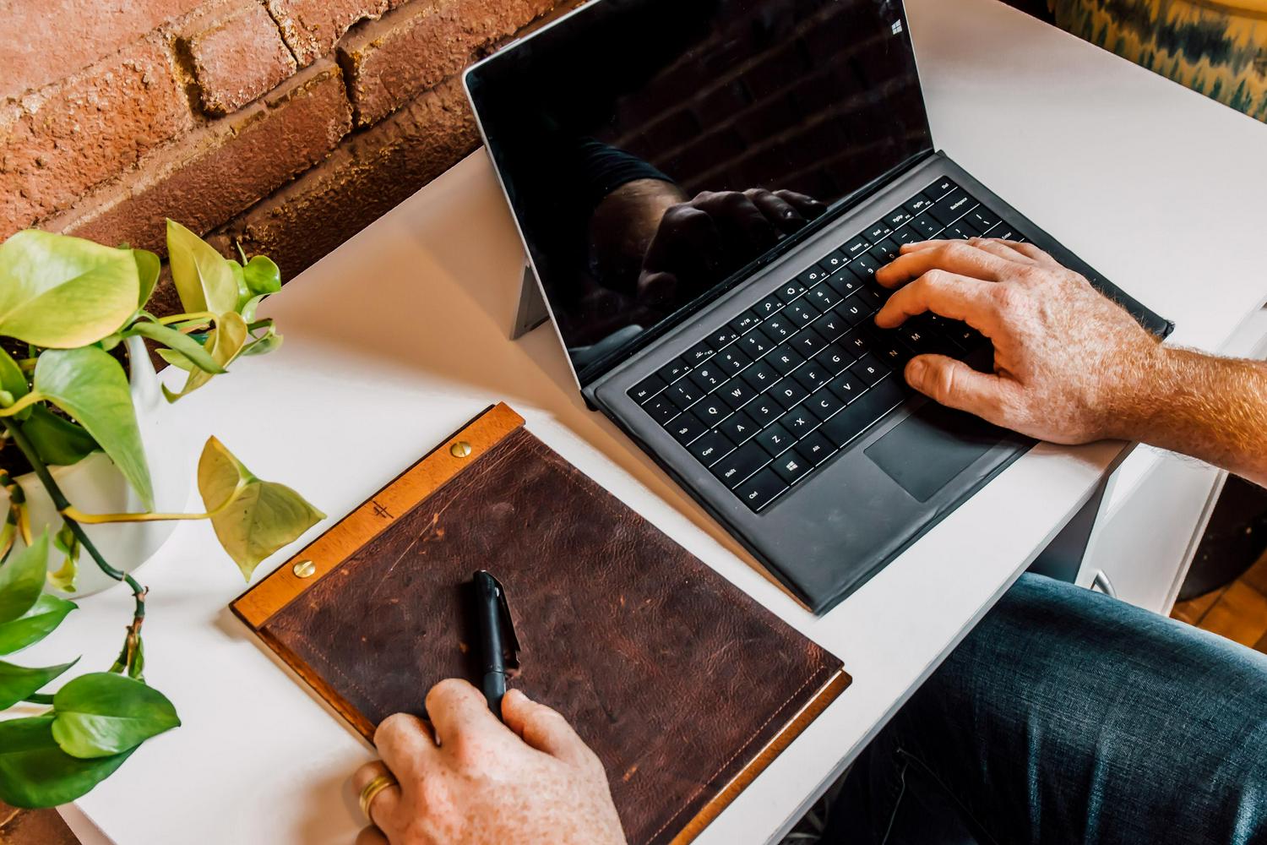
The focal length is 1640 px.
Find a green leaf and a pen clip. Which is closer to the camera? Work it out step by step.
Green leaf: at (98, 407), depth ≈ 76.9 cm
Pen clip: at (506, 626), depth ≈ 89.6 cm
Depths: 76.9 < 89.6
Closer to the camera: green leaf
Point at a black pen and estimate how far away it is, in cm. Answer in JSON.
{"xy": [493, 639], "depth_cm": 88.3}
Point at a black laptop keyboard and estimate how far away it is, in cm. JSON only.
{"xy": [811, 359], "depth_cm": 100.8}
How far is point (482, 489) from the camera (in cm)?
96.0
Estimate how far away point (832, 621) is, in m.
0.908
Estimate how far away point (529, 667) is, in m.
0.886
